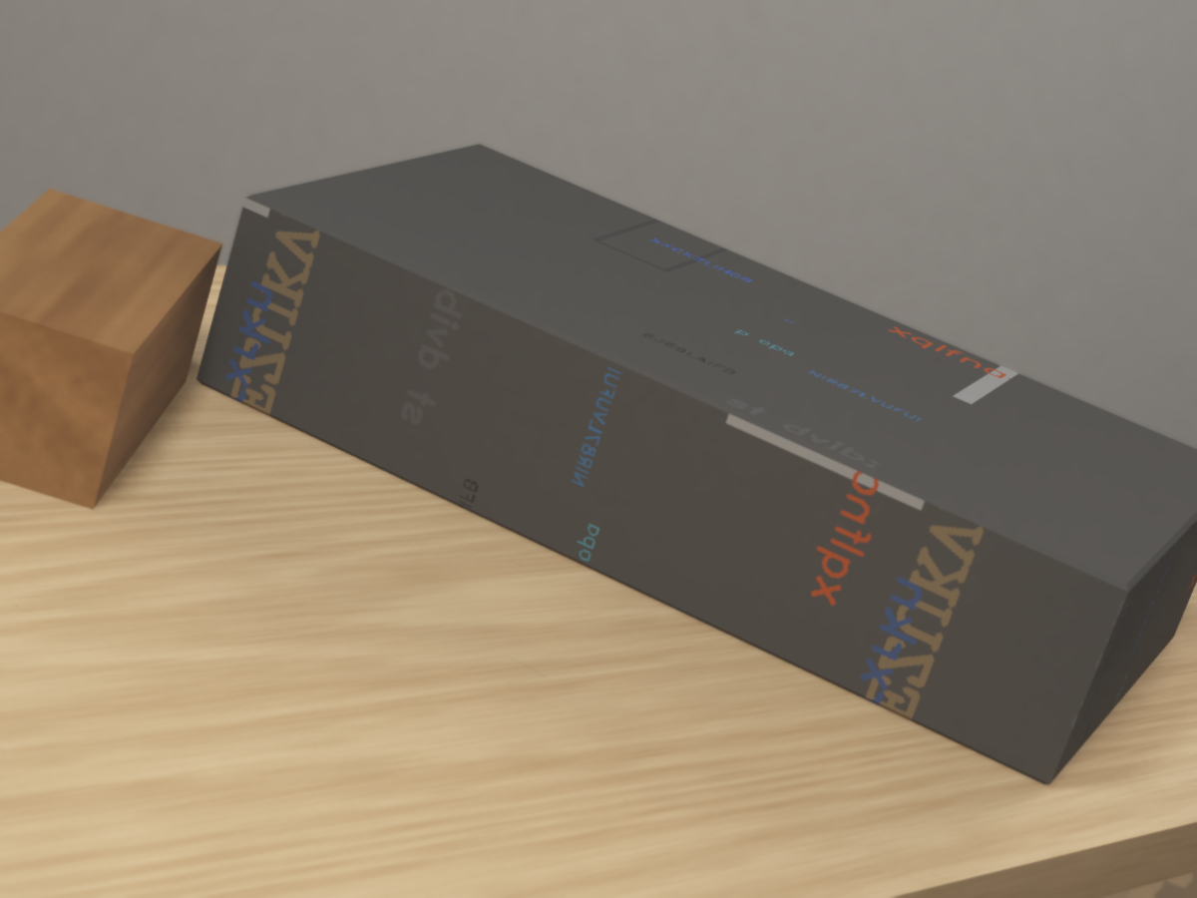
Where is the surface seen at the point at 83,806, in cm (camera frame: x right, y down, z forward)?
(-6.3, 4.4, 33.4)

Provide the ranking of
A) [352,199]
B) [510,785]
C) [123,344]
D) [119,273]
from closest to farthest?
[510,785] < [123,344] < [119,273] < [352,199]

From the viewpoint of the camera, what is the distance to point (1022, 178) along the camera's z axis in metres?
4.43

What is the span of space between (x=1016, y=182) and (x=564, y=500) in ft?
13.33

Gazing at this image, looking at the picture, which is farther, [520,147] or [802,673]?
[520,147]

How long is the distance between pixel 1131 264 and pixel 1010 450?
13.892 feet

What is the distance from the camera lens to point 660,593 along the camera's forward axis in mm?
446

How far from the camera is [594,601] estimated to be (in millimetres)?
440

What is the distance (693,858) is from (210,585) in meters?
0.09

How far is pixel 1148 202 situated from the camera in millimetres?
4555

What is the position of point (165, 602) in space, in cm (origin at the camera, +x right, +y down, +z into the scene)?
(-6.2, 2.2, 39.3)

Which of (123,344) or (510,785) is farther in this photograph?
(123,344)

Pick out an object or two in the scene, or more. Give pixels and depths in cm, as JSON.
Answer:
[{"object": "box", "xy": [721, 441], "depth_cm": 43.6}]

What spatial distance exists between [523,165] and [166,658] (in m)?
0.19

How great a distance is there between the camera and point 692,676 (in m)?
0.42

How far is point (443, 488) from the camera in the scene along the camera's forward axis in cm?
45.9

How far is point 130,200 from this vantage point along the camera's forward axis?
3842mm

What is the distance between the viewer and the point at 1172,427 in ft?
15.73
